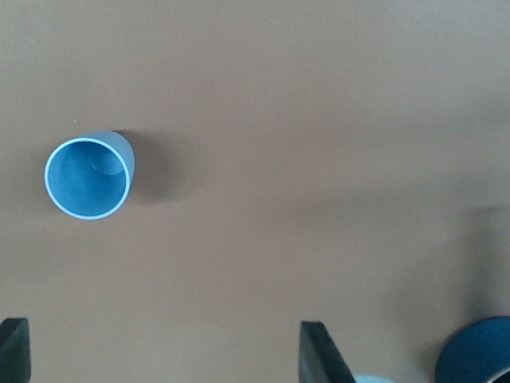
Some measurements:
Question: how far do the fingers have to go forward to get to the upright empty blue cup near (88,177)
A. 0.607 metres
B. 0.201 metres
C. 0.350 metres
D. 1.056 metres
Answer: C. 0.350 metres

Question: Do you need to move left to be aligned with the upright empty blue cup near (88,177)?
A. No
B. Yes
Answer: B. Yes

